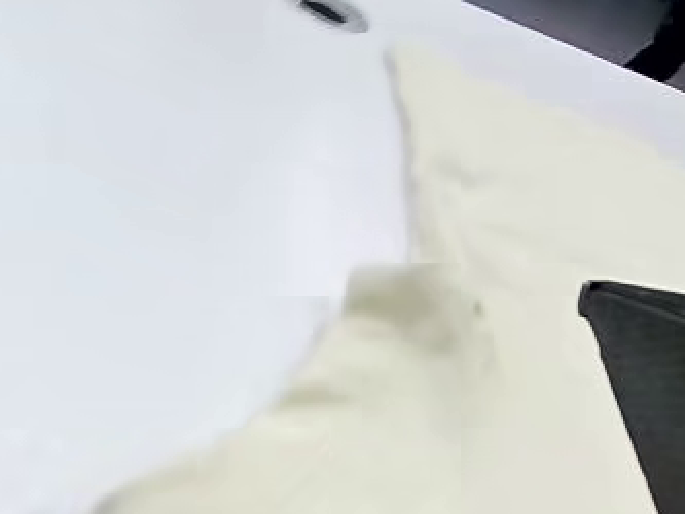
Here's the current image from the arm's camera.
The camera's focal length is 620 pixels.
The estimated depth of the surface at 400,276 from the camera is 21.3 cm.
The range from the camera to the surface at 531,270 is 26.6 cm.
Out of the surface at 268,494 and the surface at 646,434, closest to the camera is the surface at 646,434.
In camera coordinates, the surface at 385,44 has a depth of 40.2 cm.
